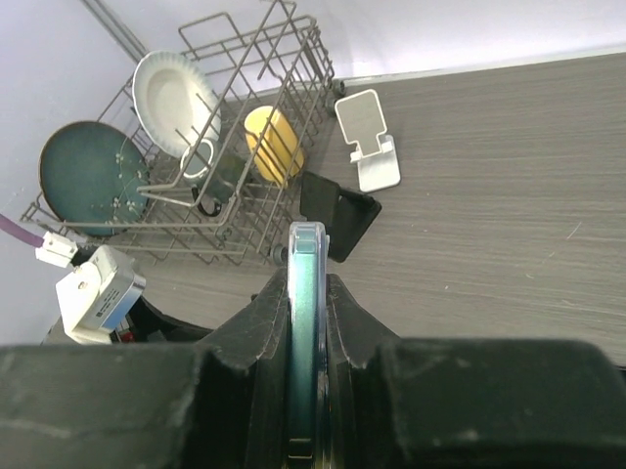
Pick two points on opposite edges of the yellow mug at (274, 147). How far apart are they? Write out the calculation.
Real size ≈ 11.4 cm
Edges: (259, 108), (287, 178)
Apparent size = sqrt((287 - 259)^2 + (178 - 108)^2) = 75 px
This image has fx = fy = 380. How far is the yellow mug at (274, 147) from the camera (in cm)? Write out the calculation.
Depth = focal length * real size / apparent size = 380 * 11.4 / 75 = 57.8 cm
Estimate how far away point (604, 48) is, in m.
0.58
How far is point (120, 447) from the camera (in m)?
0.03
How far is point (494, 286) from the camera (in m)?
0.46
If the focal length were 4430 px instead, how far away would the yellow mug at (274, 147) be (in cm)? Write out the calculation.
Depth = focal length * real size / apparent size = 4430 * 11.4 / 75 = 673.4 cm
